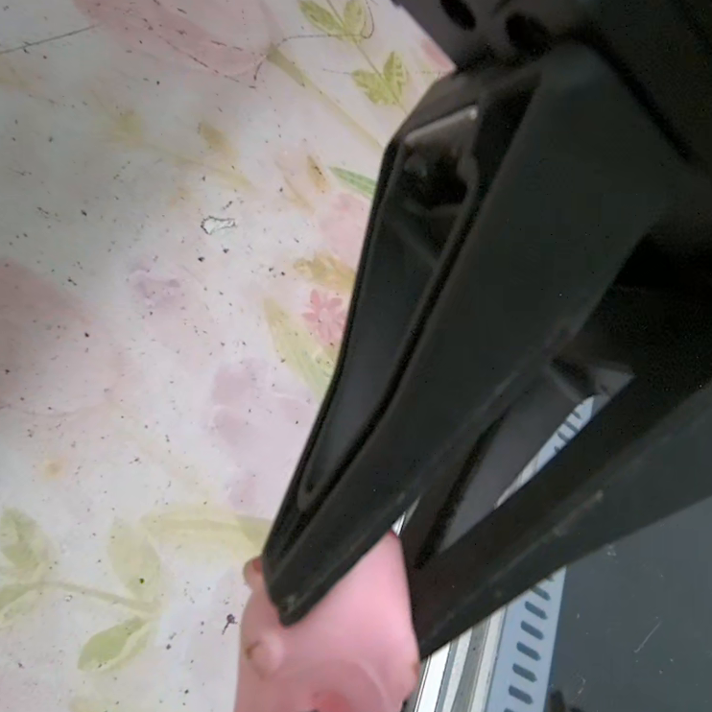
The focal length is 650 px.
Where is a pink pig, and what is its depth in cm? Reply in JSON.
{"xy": [336, 666], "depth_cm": 9.4}
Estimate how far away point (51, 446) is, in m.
0.253
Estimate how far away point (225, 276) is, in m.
0.320
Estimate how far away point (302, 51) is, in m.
0.396
